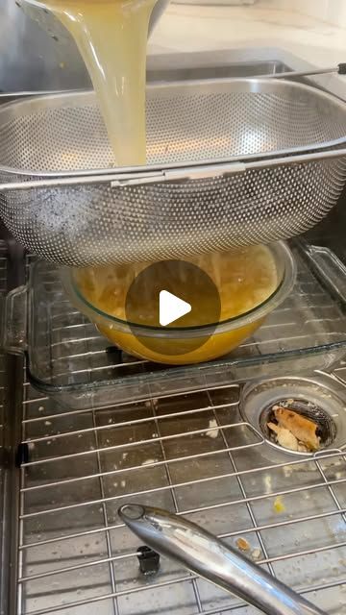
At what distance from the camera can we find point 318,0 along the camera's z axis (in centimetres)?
103

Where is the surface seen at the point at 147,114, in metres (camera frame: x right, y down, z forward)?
(-0.03, -0.22, 0.66)

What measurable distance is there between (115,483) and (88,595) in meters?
0.09

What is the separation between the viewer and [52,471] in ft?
1.55

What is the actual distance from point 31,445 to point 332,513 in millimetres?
249

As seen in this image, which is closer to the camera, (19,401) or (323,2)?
(19,401)

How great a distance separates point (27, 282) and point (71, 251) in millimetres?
142

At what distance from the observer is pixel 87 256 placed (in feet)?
1.58

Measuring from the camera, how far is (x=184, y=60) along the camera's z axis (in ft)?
2.59

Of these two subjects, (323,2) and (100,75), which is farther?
(323,2)

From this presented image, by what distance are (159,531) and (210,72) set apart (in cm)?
63

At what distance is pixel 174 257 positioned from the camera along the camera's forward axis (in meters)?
0.50

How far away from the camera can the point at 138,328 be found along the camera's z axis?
490mm

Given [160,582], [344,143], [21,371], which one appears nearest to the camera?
[160,582]

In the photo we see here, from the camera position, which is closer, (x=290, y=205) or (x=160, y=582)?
(x=160, y=582)

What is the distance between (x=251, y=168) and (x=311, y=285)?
0.77ft

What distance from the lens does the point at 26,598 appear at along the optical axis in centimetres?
39

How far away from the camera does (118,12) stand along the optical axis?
520mm

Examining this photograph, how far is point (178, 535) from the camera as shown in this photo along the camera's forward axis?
336mm

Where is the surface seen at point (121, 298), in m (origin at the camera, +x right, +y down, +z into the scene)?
(-0.05, -0.01, 0.53)

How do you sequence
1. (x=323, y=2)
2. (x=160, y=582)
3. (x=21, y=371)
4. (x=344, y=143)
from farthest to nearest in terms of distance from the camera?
(x=323, y=2) > (x=21, y=371) > (x=344, y=143) > (x=160, y=582)

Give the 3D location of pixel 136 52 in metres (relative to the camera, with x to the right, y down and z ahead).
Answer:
(-0.03, -0.25, 0.56)

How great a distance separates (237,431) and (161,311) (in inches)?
4.9
